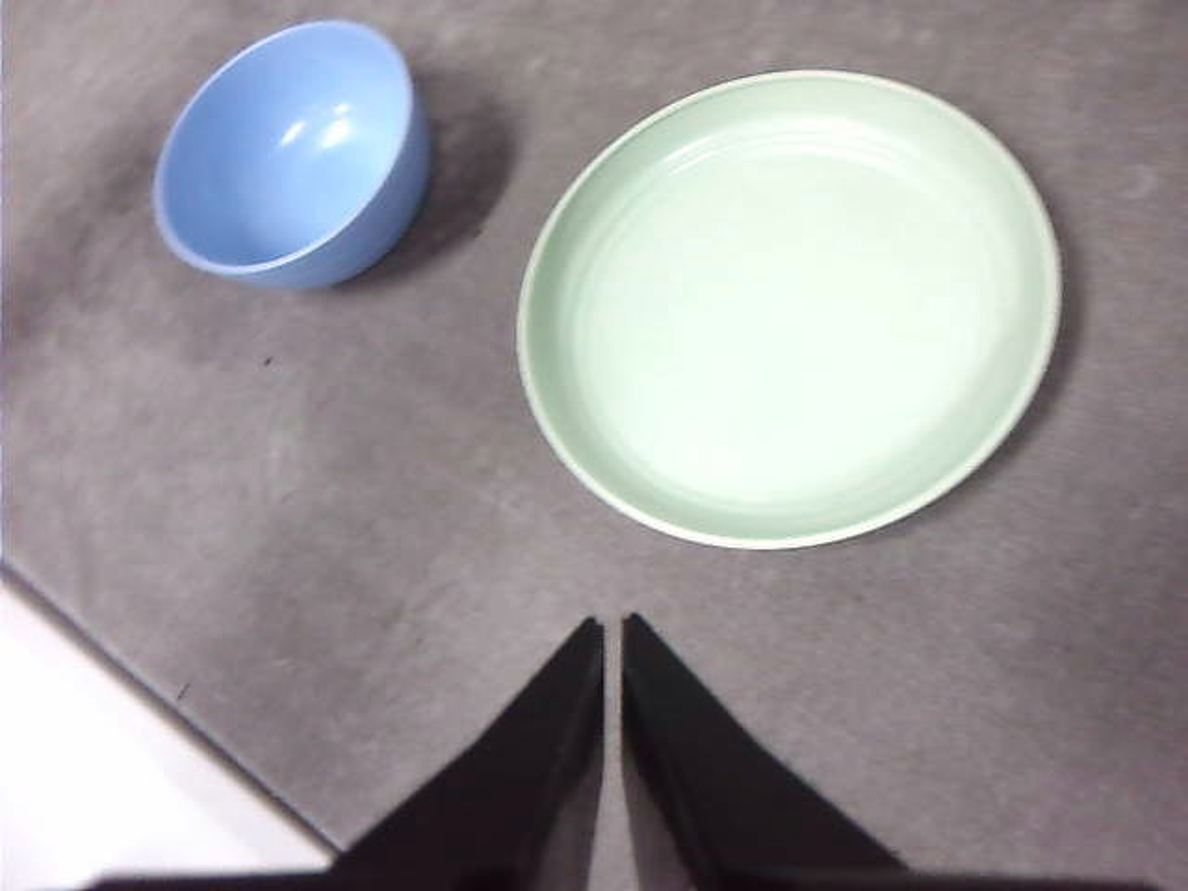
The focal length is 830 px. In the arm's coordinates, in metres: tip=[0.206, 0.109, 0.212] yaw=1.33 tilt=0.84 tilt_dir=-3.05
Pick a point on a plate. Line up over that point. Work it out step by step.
Plate: pixel (789, 307)
Spot straight below the gripper: (795, 743)
Offset right in the image ≈ 0.013 m
Offset up in the image ≈ 0.166 m
Image right, in the arm's axes = (cos(yaw), sin(yaw)) = (cos(1.33), sin(1.33)) = (0.238, 0.971)
Image up, in the arm's axes = (-sin(yaw), cos(yaw)) = (-0.971, 0.238)
Move = offset right · image right + offset up · image up = 0.013 · (0.238, 0.971) + 0.166 · (-0.971, 0.238) = (-0.158, 0.052) m
Target = tip + move = (0.206, 0.109) + (-0.158, 0.052) = (0.048, 0.161) m
Distance to move = √((-0.158)² + 0.052²) = 0.166 m
Lined up before moving (within 0.02 m)? 0.166 ≥ 0.02, so no
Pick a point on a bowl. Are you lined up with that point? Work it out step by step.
Bowl: pixel (290, 153)
Spot straight below the gripper: (795, 743)
Offset right in the image ≈ -0.231 m
Offset up in the image ≈ 0.290 m
Image right, in the arm's axes = (cos(yaw), sin(yaw)) = (cos(1.33), sin(1.33)) = (0.238, 0.971)
Image up, in the arm's axes = (-sin(yaw), cos(yaw)) = (-0.971, 0.238)
Move = offset right · image right + offset up · image up = -0.231 · (0.238, 0.971) + 0.290 · (-0.971, 0.238) = (-0.337, -0.155) m
Target = tip + move = (0.206, 0.109) + (-0.337, -0.155) = (-0.131, -0.046) m
Distance to move = √((-0.337)² + (-0.155)²) = 0.371 m
Lined up (within 0.02 m)? 0.371 ≥ 0.02, so no
